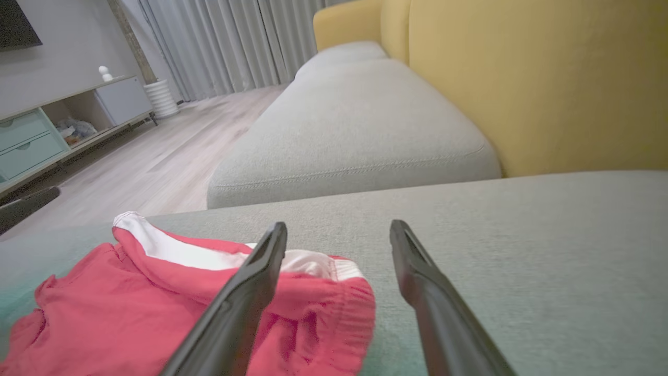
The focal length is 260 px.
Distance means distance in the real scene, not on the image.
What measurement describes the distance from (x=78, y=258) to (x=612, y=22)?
66.5cm

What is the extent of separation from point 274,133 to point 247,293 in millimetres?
544

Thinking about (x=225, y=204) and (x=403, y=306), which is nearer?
(x=403, y=306)

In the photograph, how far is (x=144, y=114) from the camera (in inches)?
97.31

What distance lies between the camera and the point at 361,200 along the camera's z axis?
11.65 inches

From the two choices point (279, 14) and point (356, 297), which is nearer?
point (356, 297)

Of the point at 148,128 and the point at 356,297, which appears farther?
the point at 148,128

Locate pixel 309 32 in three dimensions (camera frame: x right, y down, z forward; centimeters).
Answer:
(-28.9, -209.8, 301.4)

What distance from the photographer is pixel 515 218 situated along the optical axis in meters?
0.224

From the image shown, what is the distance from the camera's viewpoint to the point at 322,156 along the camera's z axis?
0.463 m

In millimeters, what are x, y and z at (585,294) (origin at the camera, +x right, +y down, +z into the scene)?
(158, 54, 155)

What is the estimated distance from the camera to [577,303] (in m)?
0.151

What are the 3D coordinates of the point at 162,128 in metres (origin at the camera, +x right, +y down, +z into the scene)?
(-1.680, -0.794, 2.487)

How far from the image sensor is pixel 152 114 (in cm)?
263.1

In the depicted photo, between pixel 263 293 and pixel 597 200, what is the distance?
0.308 meters

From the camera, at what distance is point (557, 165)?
372mm

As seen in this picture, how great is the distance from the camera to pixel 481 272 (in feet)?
0.592

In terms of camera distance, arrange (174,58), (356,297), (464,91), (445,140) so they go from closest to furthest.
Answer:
1. (356,297)
2. (445,140)
3. (464,91)
4. (174,58)

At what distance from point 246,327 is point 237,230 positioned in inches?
8.96

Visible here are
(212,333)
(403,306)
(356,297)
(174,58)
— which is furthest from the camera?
(174,58)

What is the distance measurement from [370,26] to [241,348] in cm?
273.9

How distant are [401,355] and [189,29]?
13.412 feet

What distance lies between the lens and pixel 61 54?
2027 millimetres
